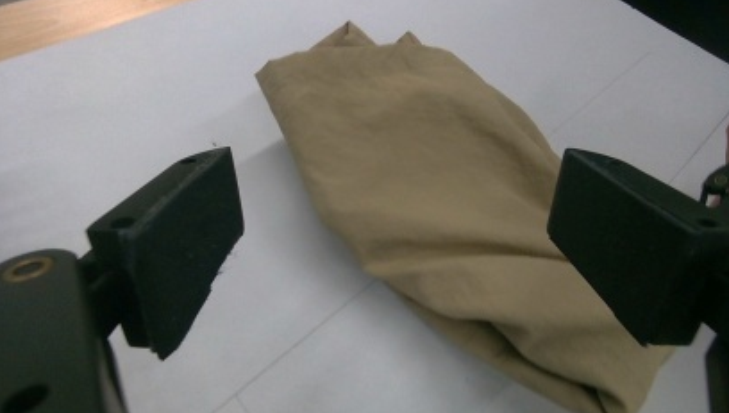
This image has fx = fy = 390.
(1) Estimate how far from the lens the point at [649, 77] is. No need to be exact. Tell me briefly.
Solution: The point at [649, 77] sits 0.37 m from the camera.
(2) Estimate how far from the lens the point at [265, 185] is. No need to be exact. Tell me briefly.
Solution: The point at [265, 185] sits 0.26 m from the camera.
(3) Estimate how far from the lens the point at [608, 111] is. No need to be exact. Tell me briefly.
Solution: The point at [608, 111] sits 0.34 m from the camera.
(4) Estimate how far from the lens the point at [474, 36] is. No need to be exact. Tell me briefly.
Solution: The point at [474, 36] sits 0.37 m from the camera.
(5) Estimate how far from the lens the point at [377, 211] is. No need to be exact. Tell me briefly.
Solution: The point at [377, 211] sits 0.21 m from the camera.
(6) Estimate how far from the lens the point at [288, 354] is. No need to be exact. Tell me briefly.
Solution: The point at [288, 354] sits 0.21 m from the camera.
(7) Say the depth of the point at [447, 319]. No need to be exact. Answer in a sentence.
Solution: The image puts the point at [447, 319] at a depth of 0.22 m.
